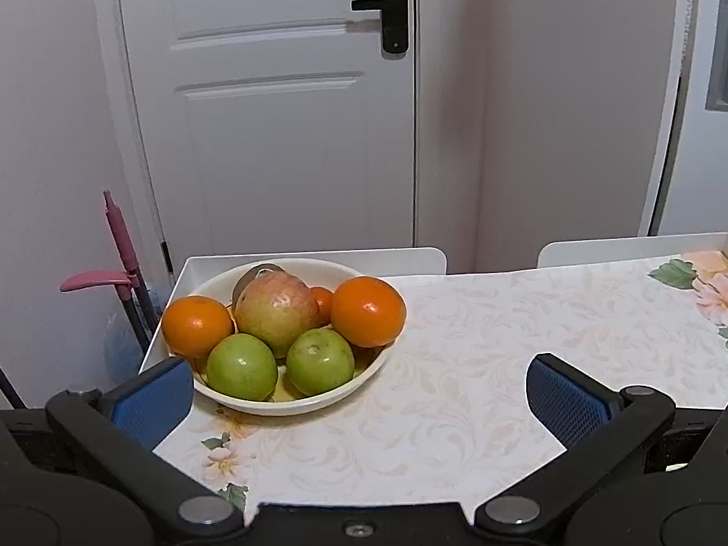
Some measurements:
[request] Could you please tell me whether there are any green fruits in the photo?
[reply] Yes, there are.
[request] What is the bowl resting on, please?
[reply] It is resting on a table covered with a pale floral tablecloth.
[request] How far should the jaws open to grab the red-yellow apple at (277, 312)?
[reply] 63 millimeters.
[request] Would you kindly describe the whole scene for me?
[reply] A bowl of green, orange and reddish fruit sits on a table with a floral covering. Behind the table are white chair backs and a pale door with a black handle, and something with pink handles stands to the left. The dark jaws of a gripper, with blue pads, reach in from the bottom of the view.
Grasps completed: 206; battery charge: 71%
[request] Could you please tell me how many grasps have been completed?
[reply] 206 grasps
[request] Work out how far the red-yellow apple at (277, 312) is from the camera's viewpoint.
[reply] 410 millimeters.
